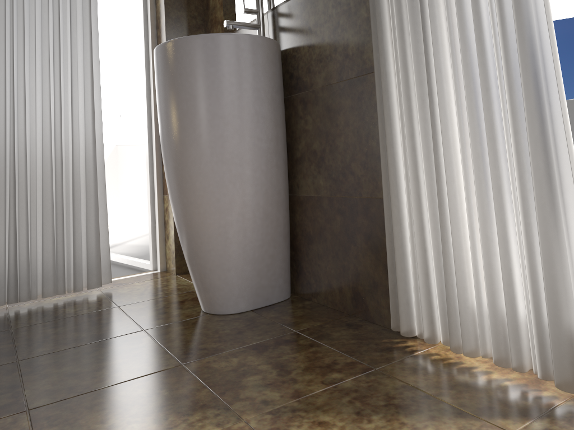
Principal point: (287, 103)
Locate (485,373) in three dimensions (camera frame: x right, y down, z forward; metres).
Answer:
(0.42, 0.57, 1.03)

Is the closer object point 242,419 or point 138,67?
point 242,419

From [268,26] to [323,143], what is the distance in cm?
56

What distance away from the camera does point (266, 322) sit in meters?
1.46

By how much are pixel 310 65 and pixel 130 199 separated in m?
1.46

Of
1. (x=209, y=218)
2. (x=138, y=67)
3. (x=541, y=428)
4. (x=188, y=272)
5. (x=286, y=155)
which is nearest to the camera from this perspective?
(x=541, y=428)

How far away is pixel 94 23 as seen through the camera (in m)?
2.16

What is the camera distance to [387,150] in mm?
1258

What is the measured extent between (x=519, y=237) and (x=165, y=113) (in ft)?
3.59

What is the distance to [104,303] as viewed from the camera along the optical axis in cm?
181

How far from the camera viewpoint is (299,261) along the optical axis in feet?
5.62

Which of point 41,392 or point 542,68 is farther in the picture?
point 41,392

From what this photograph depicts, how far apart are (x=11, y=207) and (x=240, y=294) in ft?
3.19

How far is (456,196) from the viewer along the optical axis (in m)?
1.09

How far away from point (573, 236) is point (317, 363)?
633mm

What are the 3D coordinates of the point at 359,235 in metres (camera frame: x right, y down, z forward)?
(0.22, 0.39, 1.44)

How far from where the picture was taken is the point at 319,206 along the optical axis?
63.5 inches

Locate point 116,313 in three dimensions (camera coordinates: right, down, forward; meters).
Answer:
(-0.58, 0.72, 1.66)

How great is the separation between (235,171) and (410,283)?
61 centimetres

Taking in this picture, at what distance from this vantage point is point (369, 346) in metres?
1.22

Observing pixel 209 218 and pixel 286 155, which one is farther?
pixel 286 155

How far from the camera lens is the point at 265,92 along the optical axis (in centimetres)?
160

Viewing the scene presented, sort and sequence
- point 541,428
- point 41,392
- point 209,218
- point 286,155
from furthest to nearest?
point 286,155
point 209,218
point 41,392
point 541,428
